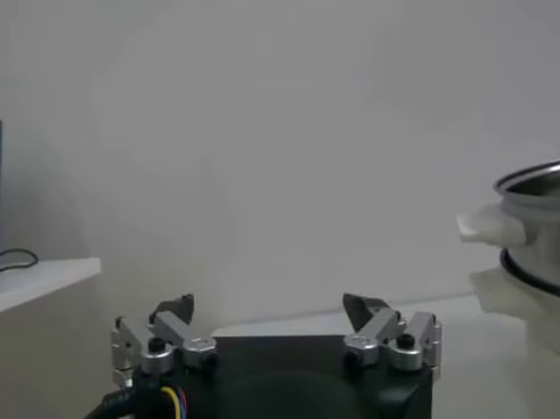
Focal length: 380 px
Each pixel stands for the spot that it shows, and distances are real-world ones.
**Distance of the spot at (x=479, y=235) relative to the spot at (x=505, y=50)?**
0.404 m or so.

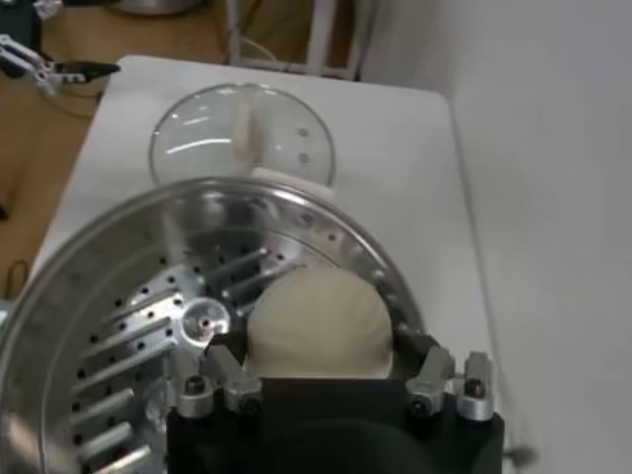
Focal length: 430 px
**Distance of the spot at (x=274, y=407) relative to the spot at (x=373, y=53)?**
1.506 m or so.

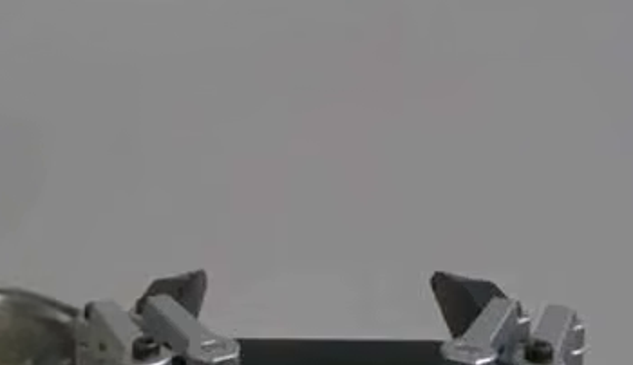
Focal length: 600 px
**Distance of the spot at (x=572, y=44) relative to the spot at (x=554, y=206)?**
0.122 m or so.

